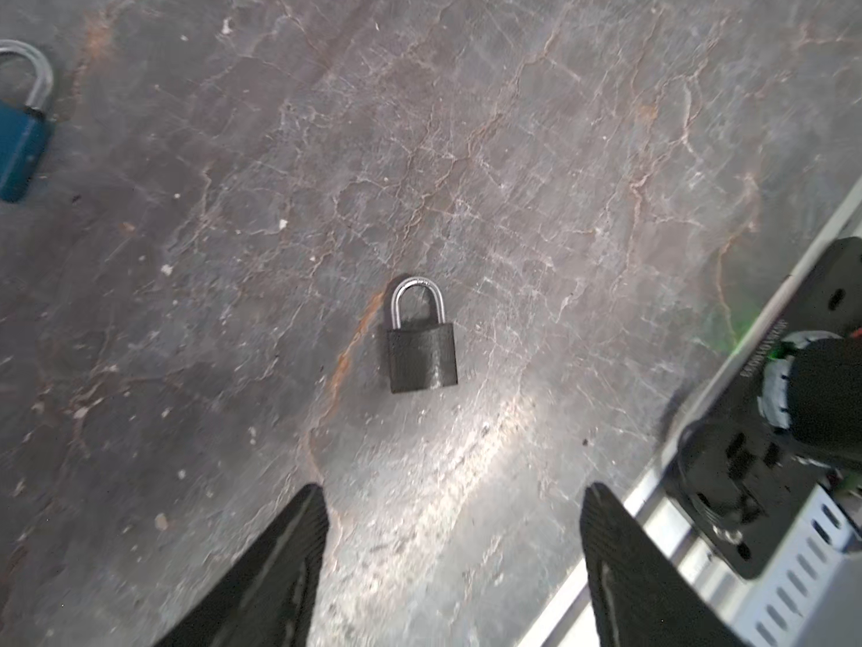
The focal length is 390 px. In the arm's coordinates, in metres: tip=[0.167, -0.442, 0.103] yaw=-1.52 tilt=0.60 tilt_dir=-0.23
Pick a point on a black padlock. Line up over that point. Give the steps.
Black padlock: at (423, 347)
Going straight down, the gripper lands at: (409, 420)
Offset right in the picture ≈ 0.005 m
Offset up in the picture ≈ 0.034 m
Picture right, in the arm's axes = (cos(yaw), sin(yaw)) = (cos(-1.52), sin(-1.52)) = (0.051, -0.999)
Picture up, in the arm's axes = (-sin(yaw), cos(yaw)) = (0.999, 0.051)
Move = offset right · picture right + offset up · picture up = 0.005 · (0.051, -0.999) + 0.034 · (0.999, 0.051) = (0.034, -0.003) m
Target = tip + move = (0.167, -0.442) + (0.034, -0.003) = (0.201, -0.445) m
Length of the move = √(0.034² + (-0.003)²) = 0.034 m
Already lined up (within 0.02 m)? 0.034 ≥ 0.02, so no
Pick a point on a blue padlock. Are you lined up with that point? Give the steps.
Blue padlock: at (0, 139)
Going straight down, the gripper lands at: (409, 420)
Offset right in the picture ≈ -0.165 m
Offset up in the picture ≈ 0.114 m
Picture right, in the arm's axes = (cos(yaw), sin(yaw)) = (cos(-1.52), sin(-1.52)) = (0.051, -0.999)
Picture up, in the arm's axes = (-sin(yaw), cos(yaw)) = (0.999, 0.051)
Move = offset right · picture right + offset up · picture up = -0.165 · (0.051, -0.999) + 0.114 · (0.999, 0.051) = (0.105, 0.171) m
Target = tip + move = (0.167, -0.442) + (0.105, 0.171) = (0.272, -0.271) m
Length of the move = √(0.105² + 0.171²) = 0.201 m
Lined up (within 0.02 m)? 0.201 ≥ 0.02, so no
